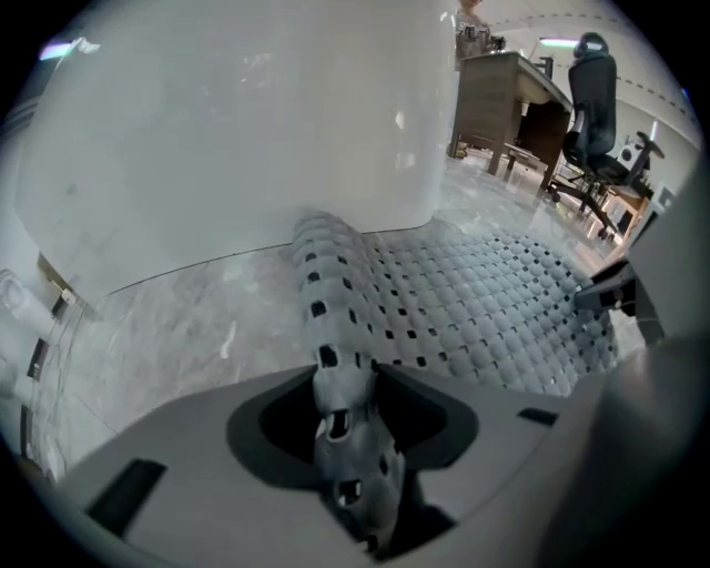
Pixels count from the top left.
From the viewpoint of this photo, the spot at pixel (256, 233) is 0.260m away.
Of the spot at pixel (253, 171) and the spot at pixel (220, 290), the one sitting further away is the spot at pixel (220, 290).
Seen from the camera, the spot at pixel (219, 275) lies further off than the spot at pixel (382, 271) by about 0.053m.
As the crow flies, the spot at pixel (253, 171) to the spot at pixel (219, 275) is 0.182m.
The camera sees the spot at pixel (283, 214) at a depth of 0.246m.
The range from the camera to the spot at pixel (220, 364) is 0.152m.
